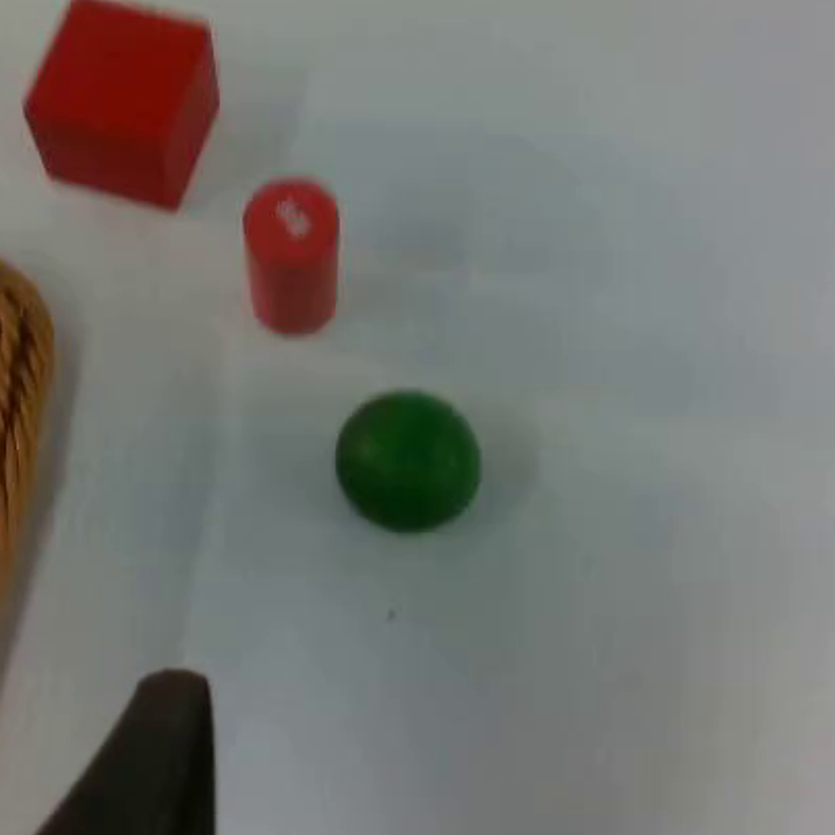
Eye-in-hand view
Operator: For an observer opposite the camera and looking at it, does the red cube at 125,100 appear to the left of the green ball at 409,458? Format: JSON
Robot: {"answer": "no"}
Operator: If you stuck a marker halfway between the red cube at 125,100 and the green ball at 409,458, which side of the marker would the red cube at 125,100 be on, right or left? Format: JSON
Robot: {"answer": "left"}
